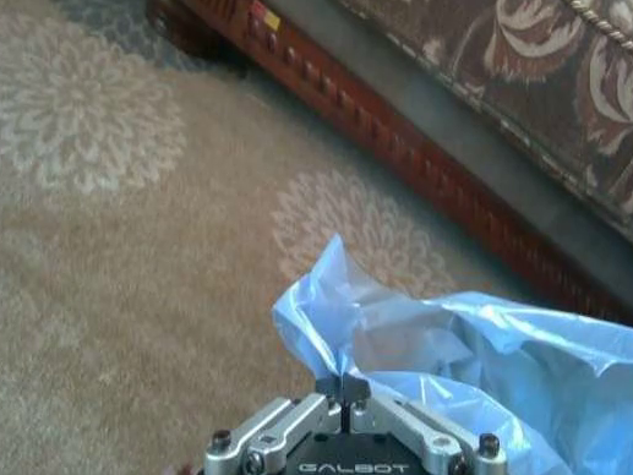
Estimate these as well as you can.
Question: Please report the distance between the lens and the spot at (360, 112). Report lengths in cm. Leave out the unit.
Answer: 79

Question: Please report the distance between the lens and the spot at (396, 181). Report lengths in cm. Leave out the unit.
Answer: 101

Question: Please report the distance between the lens and the spot at (505, 96). Report lengths in cm. Leave out the unit.
Answer: 65

Question: Please report the distance between the lens and the spot at (366, 409). Report lengths in cm. Leave out the unit.
Answer: 16

